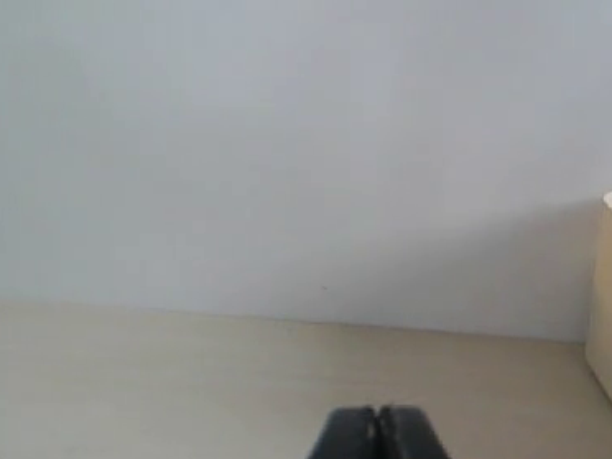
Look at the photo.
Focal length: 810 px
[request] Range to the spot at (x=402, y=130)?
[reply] 652 millimeters.
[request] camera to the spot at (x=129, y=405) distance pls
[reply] 569 millimeters.
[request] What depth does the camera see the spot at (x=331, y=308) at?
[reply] 709 millimeters.
